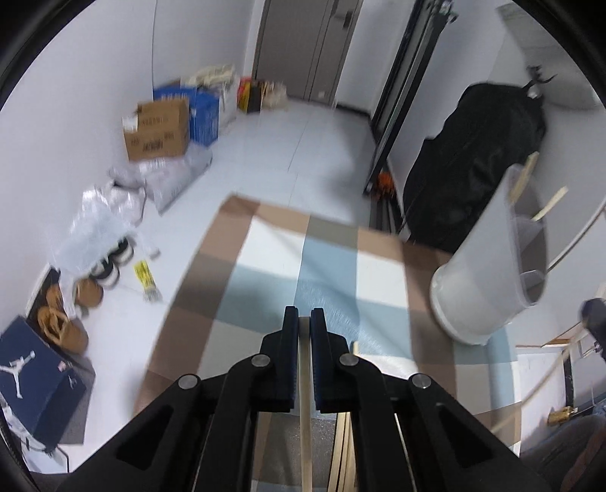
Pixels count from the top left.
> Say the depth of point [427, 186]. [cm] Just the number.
47
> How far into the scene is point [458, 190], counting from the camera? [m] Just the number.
0.36
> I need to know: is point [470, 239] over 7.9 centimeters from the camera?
yes
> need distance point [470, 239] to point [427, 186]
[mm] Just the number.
342
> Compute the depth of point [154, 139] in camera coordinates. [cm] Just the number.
68
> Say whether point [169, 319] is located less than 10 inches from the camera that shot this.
yes
